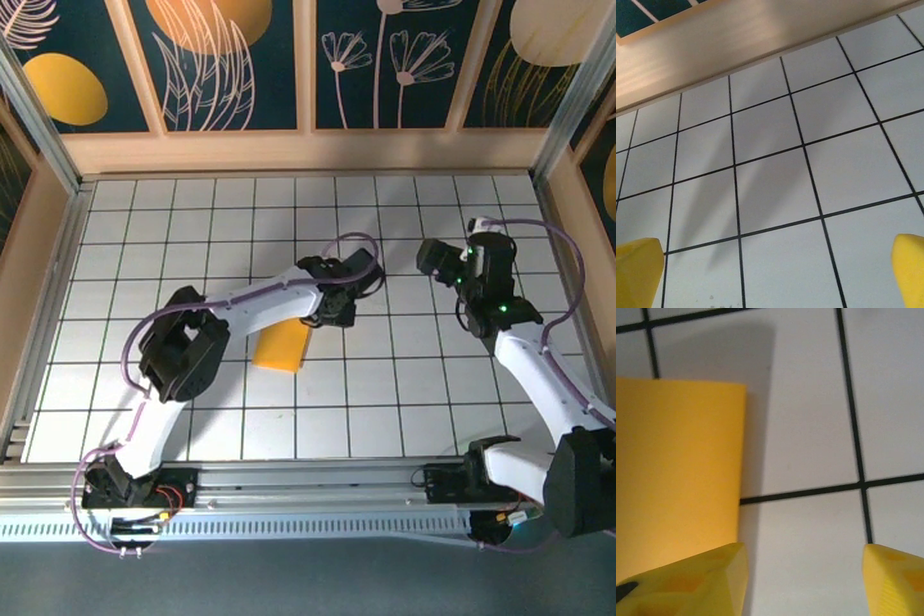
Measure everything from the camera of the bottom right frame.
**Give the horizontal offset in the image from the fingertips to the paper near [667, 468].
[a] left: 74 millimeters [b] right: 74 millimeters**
[a]

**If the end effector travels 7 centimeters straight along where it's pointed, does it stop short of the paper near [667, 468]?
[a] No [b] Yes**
[a]

